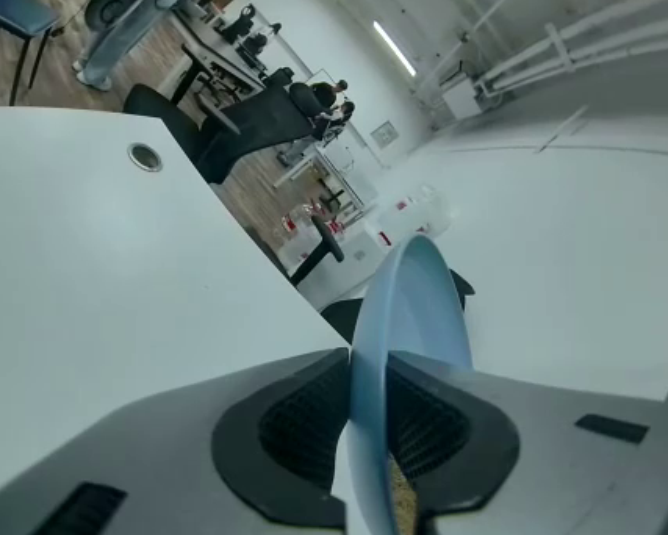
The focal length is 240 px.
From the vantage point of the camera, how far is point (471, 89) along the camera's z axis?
2.263 m

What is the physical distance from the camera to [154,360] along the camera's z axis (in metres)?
0.208

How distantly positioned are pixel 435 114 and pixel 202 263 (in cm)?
573.0

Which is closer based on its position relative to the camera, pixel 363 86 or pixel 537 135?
pixel 537 135

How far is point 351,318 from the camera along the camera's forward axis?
34.60 inches

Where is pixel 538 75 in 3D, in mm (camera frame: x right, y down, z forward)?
(1691, -1565, 1154)

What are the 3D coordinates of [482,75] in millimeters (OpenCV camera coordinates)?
(1833, -2376, 2044)

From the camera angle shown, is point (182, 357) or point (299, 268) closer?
point (182, 357)

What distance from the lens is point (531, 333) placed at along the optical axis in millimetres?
526

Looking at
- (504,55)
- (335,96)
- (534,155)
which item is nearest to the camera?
(534,155)

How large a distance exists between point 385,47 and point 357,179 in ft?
13.145

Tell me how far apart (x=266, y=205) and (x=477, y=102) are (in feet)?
10.000

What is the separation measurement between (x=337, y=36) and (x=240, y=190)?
15.658 feet

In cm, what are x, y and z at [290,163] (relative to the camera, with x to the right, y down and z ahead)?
(-77.0, -175.2, 377.2)

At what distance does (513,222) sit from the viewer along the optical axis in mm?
894

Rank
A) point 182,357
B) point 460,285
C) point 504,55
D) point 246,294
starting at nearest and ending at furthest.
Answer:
point 182,357 → point 246,294 → point 460,285 → point 504,55

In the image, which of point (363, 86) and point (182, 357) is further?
point (363, 86)

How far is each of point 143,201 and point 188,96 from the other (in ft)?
9.638

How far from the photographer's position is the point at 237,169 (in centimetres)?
227.7

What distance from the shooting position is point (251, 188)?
91.39 inches

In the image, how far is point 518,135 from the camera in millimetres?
1529

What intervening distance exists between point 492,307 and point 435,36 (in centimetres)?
453.7

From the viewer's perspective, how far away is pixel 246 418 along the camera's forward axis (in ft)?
0.215
